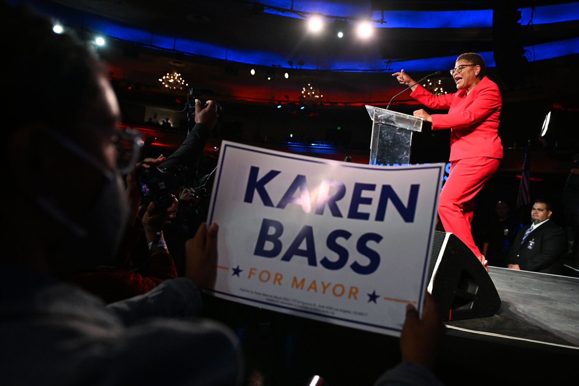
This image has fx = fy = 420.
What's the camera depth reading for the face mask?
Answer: The camera is 57.5 centimeters from the face mask.
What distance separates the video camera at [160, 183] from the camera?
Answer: 125.3 centimeters from the camera.
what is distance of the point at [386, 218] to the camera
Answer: 82.9 centimeters from the camera.
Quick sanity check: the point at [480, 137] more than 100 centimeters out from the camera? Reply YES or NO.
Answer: YES
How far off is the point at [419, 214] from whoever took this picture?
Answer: I'd estimate 81.2 centimeters.
